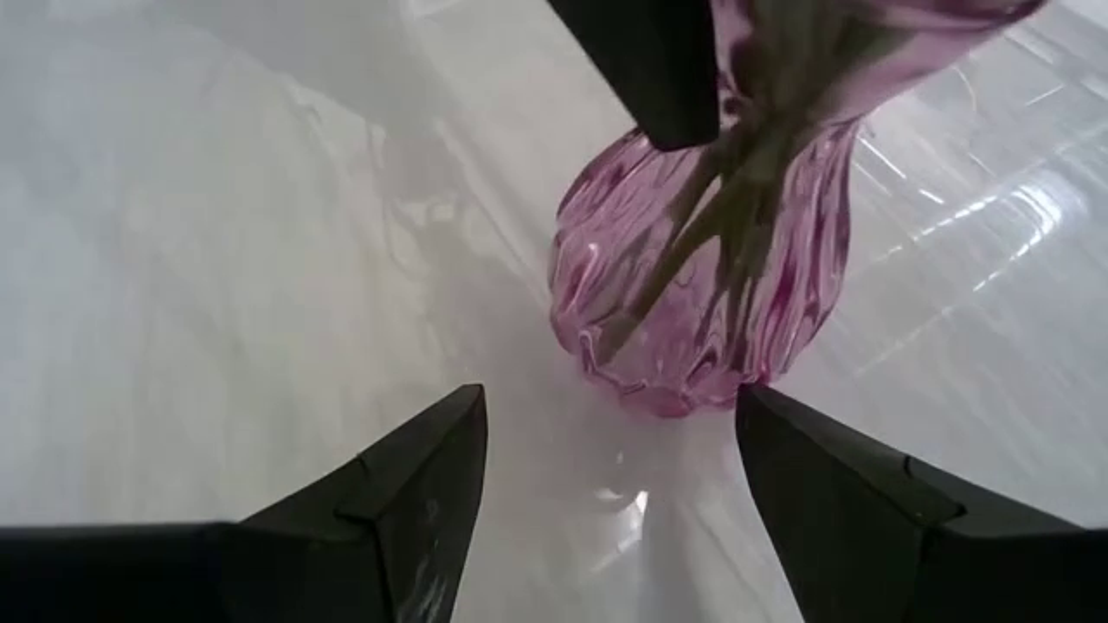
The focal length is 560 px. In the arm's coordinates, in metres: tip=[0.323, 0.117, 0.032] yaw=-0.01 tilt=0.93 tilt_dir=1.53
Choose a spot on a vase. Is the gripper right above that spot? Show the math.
Vase: pixel (698, 253)
Where the gripper would land: (596, 473)
Error right in the picture ≈ 0.014 m
Error up in the picture ≈ 0.022 m
Picture right, in the arm's axes = (cos(yaw), sin(yaw)) = (cos(-0.01), sin(-0.01)) = (1.000, -0.010)
Picture up, in the arm's axes = (-sin(yaw), cos(yaw)) = (0.010, 1.000)
Move = error right * picture right + error up * picture up = 0.014 * (1.000, -0.010) + 0.022 * (0.010, 1.000) = (0.014, 0.022) m
Goal = tip + move = (0.323, 0.117) + (0.014, 0.022) = (0.337, 0.139) m
Length of the move = sqrt(0.014^2 + 0.022^2) = 0.026 m
Lined up (within 0.02 m)? 0.026 >= 0.02, so no
